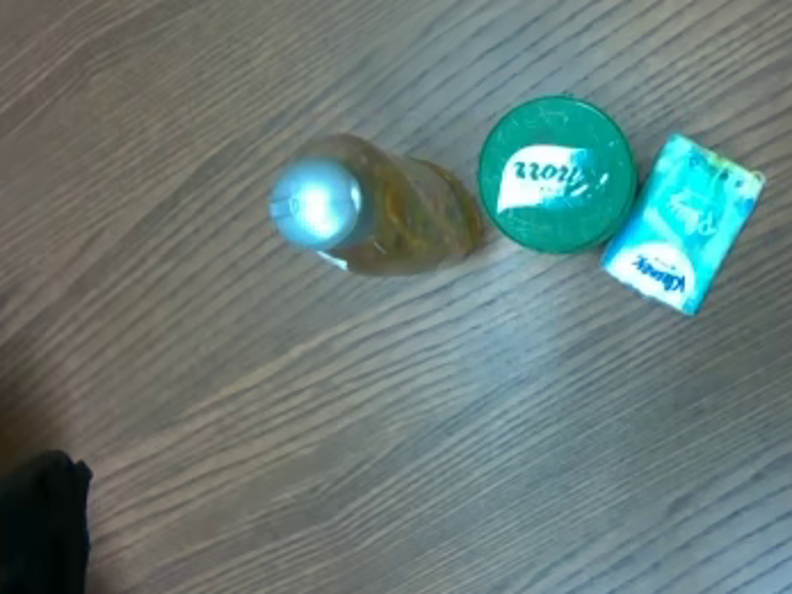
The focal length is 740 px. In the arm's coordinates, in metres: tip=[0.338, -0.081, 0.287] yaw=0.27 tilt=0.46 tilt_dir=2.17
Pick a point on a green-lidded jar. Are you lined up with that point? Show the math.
Green-lidded jar: at (558, 165)
Going straight down, the gripper lands at: (569, 295)
Offset right in the picture ~ -0.001 m
Offset up in the picture ~ 0.059 m
Picture right, in the arm's axes = (cos(yaw), sin(yaw)) = (cos(0.27), sin(0.27)) = (0.964, 0.267)
Picture up, in the arm's axes = (-sin(yaw), cos(yaw)) = (-0.267, 0.964)
Move = offset right * picture right + offset up * picture up = -0.001 * (0.964, 0.267) + 0.059 * (-0.267, 0.964) = (-0.017, 0.057) m
New position = tip + move = (0.338, -0.081) + (-0.017, 0.057) = (0.321, -0.024) m
Length of the move = sqrt((-0.017)**2 + 0.057**2) = 0.059 m
Lined up (within 0.02 m)? 0.059 >= 0.02, so no
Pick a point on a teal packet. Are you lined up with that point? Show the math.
Teal packet: at (669, 247)
Going straight down, the gripper lands at: (569, 295)
Offset right in the picture ~ 0.048 m
Offset up in the picture ~ 0.026 m
Picture right, in the arm's axes = (cos(yaw), sin(yaw)) = (cos(0.27), sin(0.27)) = (0.964, 0.267)
Picture up, in the arm's axes = (-sin(yaw), cos(yaw)) = (-0.267, 0.964)
Move = offset right * picture right + offset up * picture up = 0.048 * (0.964, 0.267) + 0.026 * (-0.267, 0.964) = (0.039, 0.038) m
New position = tip + move = (0.338, -0.081) + (0.039, 0.038) = (0.377, -0.043) m
Length of the move = sqrt(0.039**2 + 0.038**2) = 0.054 m
Lined up (within 0.02 m)? 0.054 >= 0.02, so no
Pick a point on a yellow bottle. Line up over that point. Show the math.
Yellow bottle: at (370, 206)
Going straight down, the gripper lands at: (569, 295)
Offset right in the picture ~ -0.058 m
Offset up in the picture ~ 0.041 m
Picture right, in the arm's axes = (cos(yaw), sin(yaw)) = (cos(0.27), sin(0.27)) = (0.964, 0.267)
Picture up, in the arm's axes = (-sin(yaw), cos(yaw)) = (-0.267, 0.964)
Move = offset right * picture right + offset up * picture up = -0.058 * (0.964, 0.267) + 0.041 * (-0.267, 0.964) = (-0.067, 0.024) m
New position = tip + move = (0.338, -0.081) + (-0.067, 0.024) = (0.271, -0.057) m
Length of the move = sqrt((-0.067)**2 + 0.024**2) = 0.071 m
Lined up before moving (within 0.02 m)? 0.071 >= 0.02, so no
